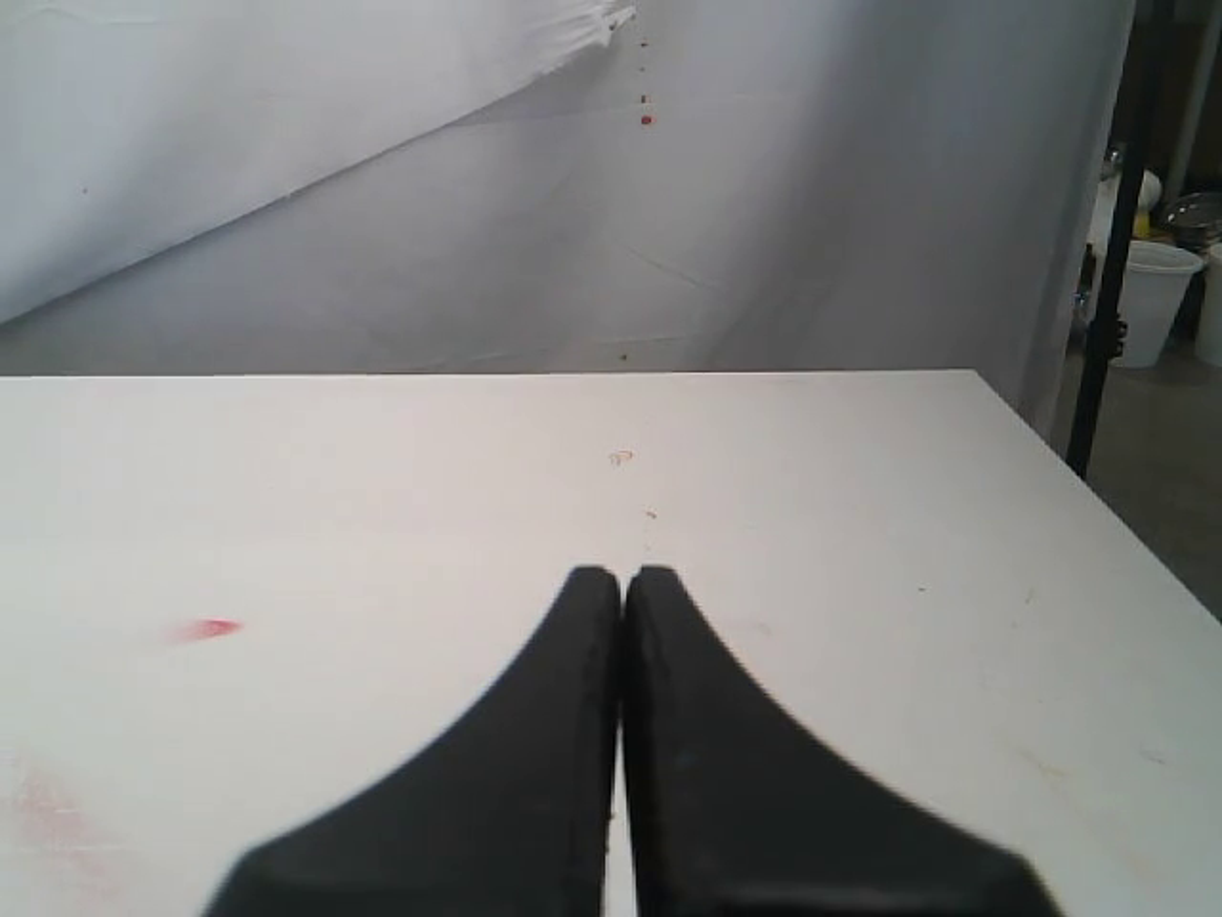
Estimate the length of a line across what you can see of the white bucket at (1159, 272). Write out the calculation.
True span ≈ 37.4 cm
Edges: (1142, 367), (1168, 244)
Span in pixels = √((1168 - 1142)² + (367 - 244)²) = 126 px
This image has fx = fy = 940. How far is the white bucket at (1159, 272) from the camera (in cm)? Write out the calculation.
Distance = focal length · true span / span in pixels = 940 · 37.4 / 126 = 279.0 cm
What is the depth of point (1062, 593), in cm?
47.4
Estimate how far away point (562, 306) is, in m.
0.985
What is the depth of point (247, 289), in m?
0.951
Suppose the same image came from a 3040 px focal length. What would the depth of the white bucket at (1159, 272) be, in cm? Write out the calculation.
Distance = focal length · true span / span in pixels = 3040 · 37.4 / 126 = 902.3 cm
